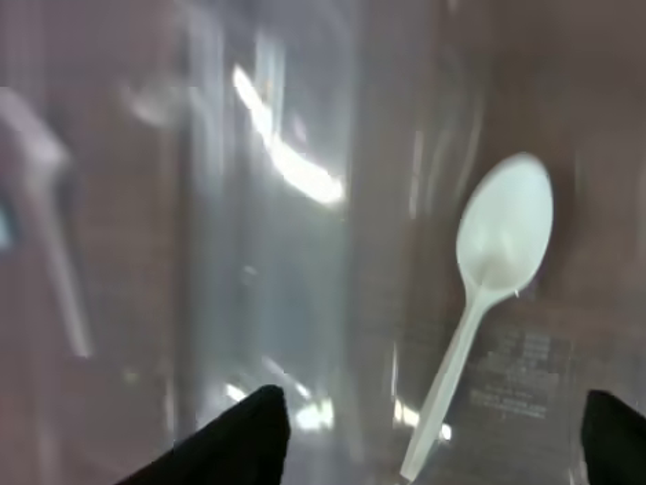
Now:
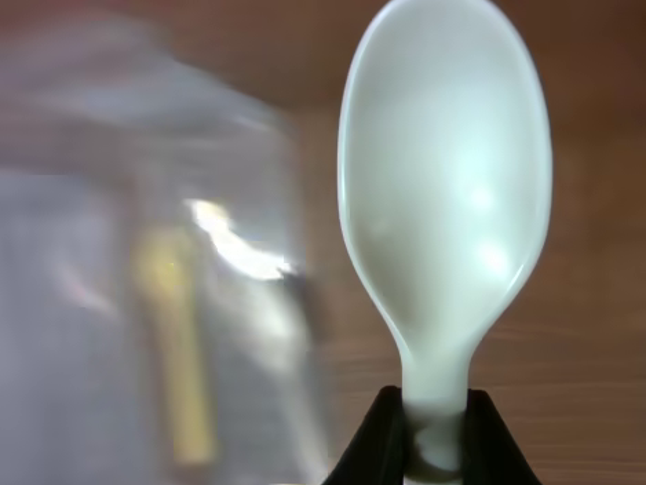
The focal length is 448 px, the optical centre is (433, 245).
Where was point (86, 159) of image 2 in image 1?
out of view
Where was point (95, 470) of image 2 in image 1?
[247, 385]
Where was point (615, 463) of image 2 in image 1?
out of view
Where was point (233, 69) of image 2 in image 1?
out of view
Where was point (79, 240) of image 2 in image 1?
[307, 74]
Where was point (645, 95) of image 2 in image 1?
out of view
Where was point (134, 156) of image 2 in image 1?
out of view
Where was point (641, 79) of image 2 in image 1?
out of view
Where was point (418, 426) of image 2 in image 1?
moved
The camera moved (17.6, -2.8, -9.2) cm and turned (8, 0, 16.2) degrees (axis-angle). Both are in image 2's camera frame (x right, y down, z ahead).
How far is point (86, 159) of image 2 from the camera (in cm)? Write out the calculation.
In image 1: out of view, so can't triangulate
Estimated depth ≈ 30.9 cm
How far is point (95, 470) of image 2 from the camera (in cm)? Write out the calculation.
In image 1: (247, 385)
Lens distortion: small
Without the rotation = (247, 385) rotated by (-8, 0, -16.2) degrees = (294, 507)
Disparity in x = 294 - 95 = 199 px
Pixels from centre = 294 - 433 = -139 px
Depth = (focal length · move right - pixels from centre · move ahead) / disparity = (448 · 17.6 - (-139) · (-9.2)) / 199 = (7884.8 - 1278.8) / 199 = 6606 / 199 = 33.2 cm
